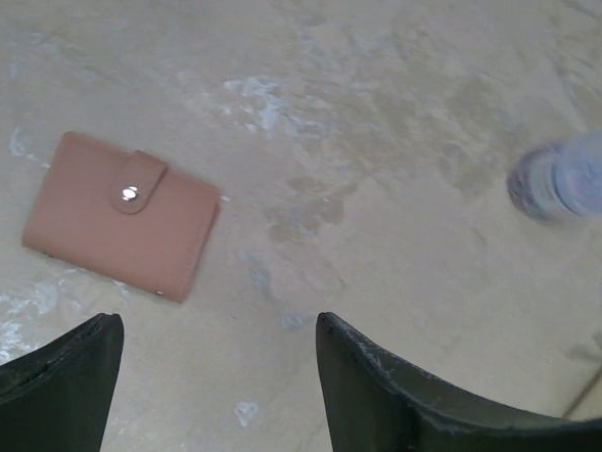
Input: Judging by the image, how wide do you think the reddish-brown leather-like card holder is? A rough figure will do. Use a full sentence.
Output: A gripper closing on the reddish-brown leather-like card holder needs an opening of about 105 mm.
